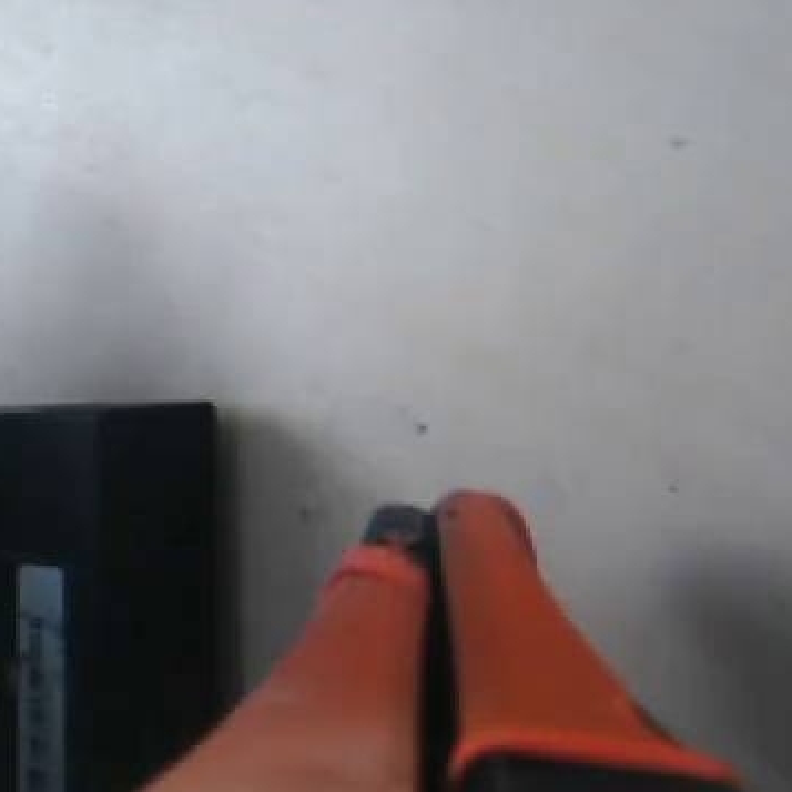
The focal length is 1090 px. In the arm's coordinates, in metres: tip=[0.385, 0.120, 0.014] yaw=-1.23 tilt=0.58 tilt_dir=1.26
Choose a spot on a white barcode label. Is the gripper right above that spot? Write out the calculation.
White barcode label: pixel (41, 582)
Where the gripper would land: (542, 528)
Gap right in the image ≈ -0.055 m
Gap up in the image ≈ -0.007 m
Image right, in the arm's axes = (cos(yaw), sin(yaw)) = (cos(-1.23), sin(-1.23)) = (0.334, -0.942)
Image up, in the arm's axes = (-sin(yaw), cos(yaw)) = (0.942, 0.334)
Move = gap right × image right + gap up × image up = -0.055 × (0.334, -0.942) + (-0.007) × (0.942, 0.334) = (-0.025, 0.049) m
Target = tip + move = (0.385, 0.120) + (-0.025, 0.049) = (0.360, 0.169) m
Distance to move = √((-0.025)² + 0.049²) = 0.055 m
Lined up (within 0.02 m)? 0.055 ≥ 0.02, so no
